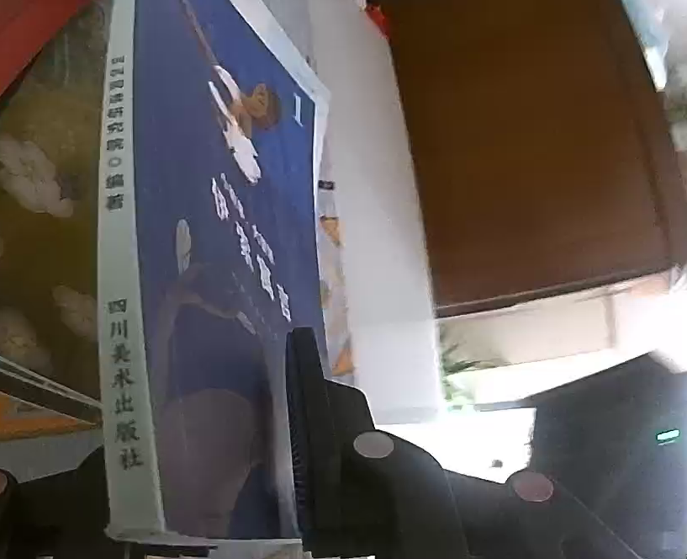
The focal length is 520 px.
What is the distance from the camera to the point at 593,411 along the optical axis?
0.216 m

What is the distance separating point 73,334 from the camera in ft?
0.441

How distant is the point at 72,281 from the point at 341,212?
8.01 inches

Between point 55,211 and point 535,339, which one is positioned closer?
point 55,211

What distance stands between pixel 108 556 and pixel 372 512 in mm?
43

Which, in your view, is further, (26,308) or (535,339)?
(535,339)

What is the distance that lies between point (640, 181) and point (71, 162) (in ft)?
1.397

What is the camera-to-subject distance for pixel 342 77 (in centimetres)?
35.5

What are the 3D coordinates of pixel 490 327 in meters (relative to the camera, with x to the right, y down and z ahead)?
(0.488, 0.164, 1.660)

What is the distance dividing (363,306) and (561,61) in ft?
1.008

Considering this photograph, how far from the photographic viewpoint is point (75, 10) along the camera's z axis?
13.4cm

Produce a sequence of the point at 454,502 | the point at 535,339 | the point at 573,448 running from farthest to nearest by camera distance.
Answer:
the point at 535,339 → the point at 573,448 → the point at 454,502

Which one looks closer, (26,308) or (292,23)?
(26,308)

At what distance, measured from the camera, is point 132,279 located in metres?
0.068

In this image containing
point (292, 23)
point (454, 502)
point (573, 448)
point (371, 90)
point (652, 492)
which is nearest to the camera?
point (454, 502)

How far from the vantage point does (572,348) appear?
62.09 inches

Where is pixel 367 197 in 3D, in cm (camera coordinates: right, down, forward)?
(1.7, -5.6, 35.6)

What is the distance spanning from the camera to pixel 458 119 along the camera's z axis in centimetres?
47.4

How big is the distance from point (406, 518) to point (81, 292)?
0.371ft

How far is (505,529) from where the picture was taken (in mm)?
72

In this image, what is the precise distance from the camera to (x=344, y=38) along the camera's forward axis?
375 millimetres

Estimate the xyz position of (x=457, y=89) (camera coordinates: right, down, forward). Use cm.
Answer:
(11.8, -18.2, 47.7)
